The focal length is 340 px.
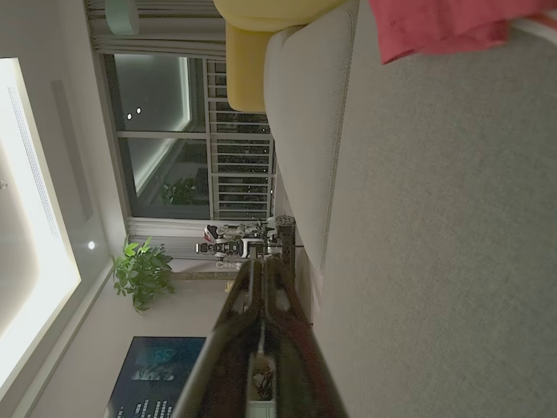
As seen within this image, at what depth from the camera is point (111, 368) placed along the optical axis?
9.491ft

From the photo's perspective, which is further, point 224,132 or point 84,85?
point 224,132

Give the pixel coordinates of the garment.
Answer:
(464,5)

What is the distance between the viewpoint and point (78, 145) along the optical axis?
3666 mm

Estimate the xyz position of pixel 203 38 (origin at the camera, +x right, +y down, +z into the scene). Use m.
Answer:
(-0.770, -1.729, 3.560)

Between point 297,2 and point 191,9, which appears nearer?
point 297,2

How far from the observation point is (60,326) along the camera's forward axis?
313.6 centimetres

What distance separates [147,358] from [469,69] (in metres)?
3.408

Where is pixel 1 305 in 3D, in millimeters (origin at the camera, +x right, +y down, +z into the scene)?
(-2258, 777, 2528)

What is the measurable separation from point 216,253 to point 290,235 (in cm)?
75.9

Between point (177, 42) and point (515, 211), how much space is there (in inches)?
157.64

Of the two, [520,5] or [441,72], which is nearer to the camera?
[520,5]

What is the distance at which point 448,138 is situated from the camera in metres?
0.205

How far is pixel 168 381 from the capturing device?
2755 mm

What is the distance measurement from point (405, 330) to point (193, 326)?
3.480 m

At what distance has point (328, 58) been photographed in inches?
25.42

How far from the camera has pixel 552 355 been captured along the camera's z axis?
0.136m

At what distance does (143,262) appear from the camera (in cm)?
370.0
